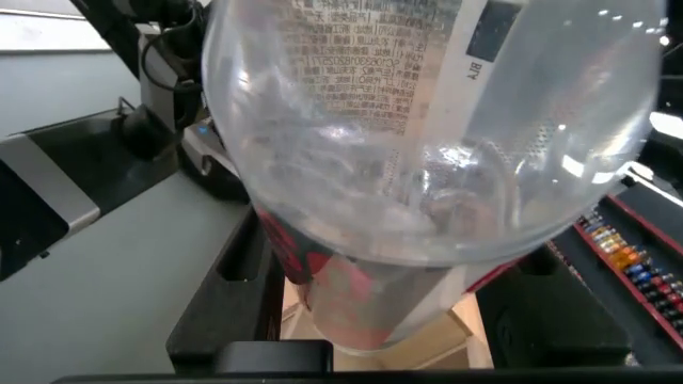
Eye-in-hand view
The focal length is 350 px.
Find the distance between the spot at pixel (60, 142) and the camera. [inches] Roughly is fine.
20
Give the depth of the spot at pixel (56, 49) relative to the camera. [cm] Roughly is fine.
154
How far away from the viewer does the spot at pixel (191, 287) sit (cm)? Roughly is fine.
141
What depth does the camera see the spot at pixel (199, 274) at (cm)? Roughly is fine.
149
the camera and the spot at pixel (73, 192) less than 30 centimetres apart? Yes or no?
No
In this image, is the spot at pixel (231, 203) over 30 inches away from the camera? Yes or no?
Yes
